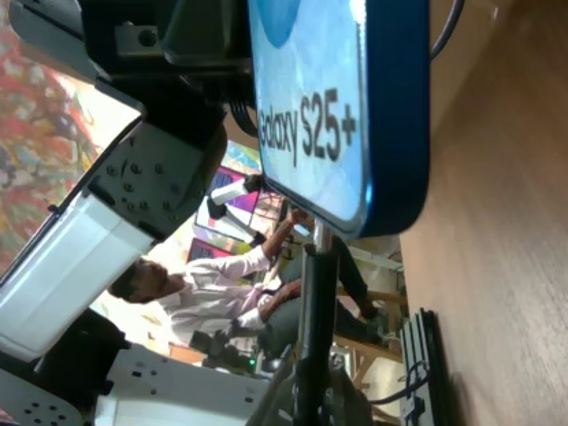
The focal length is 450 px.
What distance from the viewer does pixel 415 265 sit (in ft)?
2.31

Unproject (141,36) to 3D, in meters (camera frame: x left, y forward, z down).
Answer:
(0.049, 0.159, -0.061)

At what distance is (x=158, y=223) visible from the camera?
285 mm

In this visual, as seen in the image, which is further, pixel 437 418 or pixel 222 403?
pixel 437 418

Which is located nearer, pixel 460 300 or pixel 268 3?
pixel 268 3

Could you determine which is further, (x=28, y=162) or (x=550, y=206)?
(x=28, y=162)

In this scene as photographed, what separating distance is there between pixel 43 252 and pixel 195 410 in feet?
0.62

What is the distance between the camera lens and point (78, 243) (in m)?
0.30

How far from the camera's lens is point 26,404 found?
378 millimetres

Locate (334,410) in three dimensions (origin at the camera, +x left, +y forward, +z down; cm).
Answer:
(-0.8, 7.0, 3.2)

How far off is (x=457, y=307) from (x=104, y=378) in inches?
15.84

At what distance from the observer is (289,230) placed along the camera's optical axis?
7.425 ft

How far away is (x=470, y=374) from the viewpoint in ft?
1.55

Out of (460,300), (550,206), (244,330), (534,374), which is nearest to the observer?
(534,374)

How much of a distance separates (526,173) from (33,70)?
2778mm

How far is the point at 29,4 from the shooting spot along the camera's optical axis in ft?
0.77

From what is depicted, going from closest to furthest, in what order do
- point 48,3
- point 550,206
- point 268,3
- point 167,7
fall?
1. point 268,3
2. point 167,7
3. point 48,3
4. point 550,206

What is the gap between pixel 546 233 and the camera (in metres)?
0.43

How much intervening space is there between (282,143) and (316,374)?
43 mm

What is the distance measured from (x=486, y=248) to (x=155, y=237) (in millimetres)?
401

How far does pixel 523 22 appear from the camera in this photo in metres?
0.61

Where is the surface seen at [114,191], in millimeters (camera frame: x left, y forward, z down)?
(103, 279, -13)

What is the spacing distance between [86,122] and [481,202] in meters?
2.66
